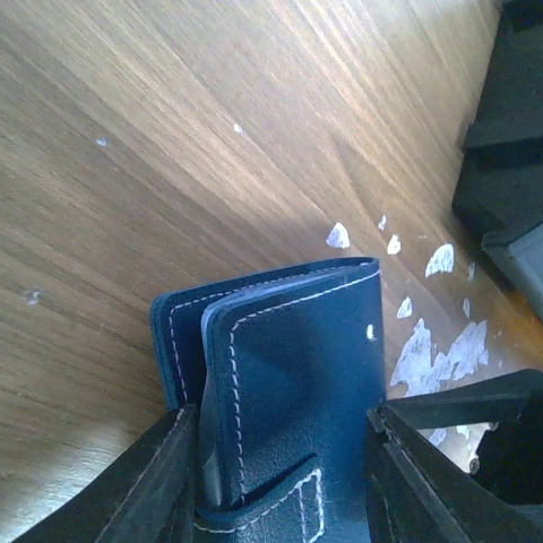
To keep the part of the black bin located at [540, 255] in the shot while discarding one half, right or left, which half goes?
Answer:
left
Hit the black bin located at [540, 255] from its left side, as seen in the image: would it move toward the picture's middle?
Answer:
no
